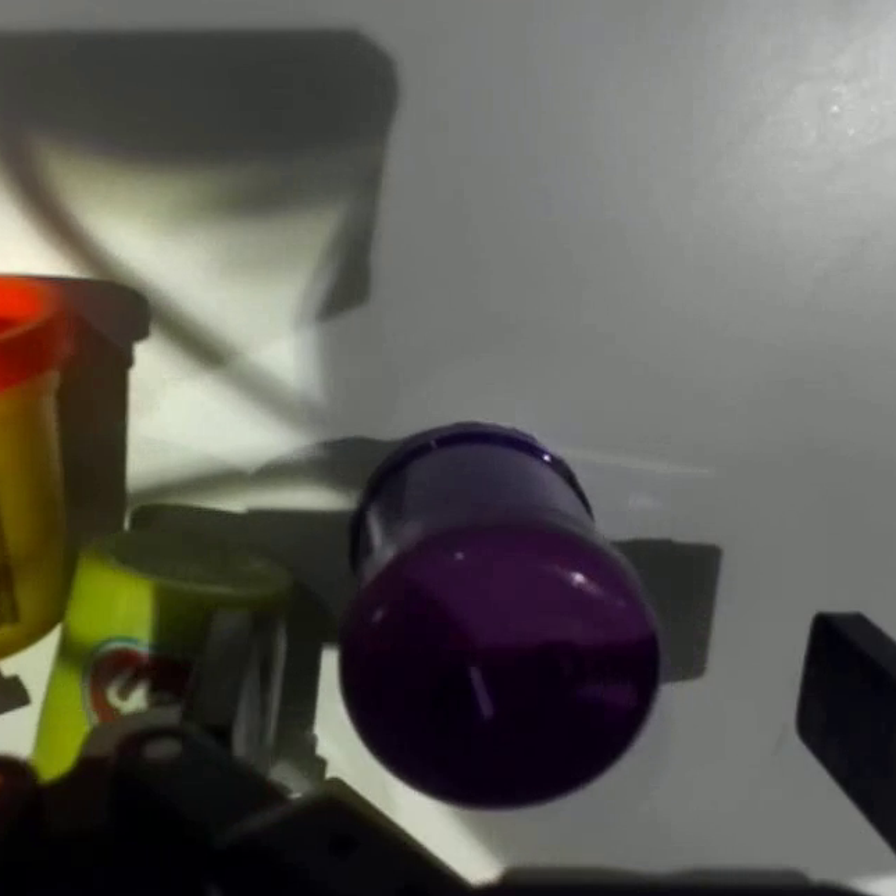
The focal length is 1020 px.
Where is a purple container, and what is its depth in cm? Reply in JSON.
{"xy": [500, 629], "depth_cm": 14.3}
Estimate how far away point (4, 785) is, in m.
0.106
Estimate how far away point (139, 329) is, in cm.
18.4
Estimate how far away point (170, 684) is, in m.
0.163
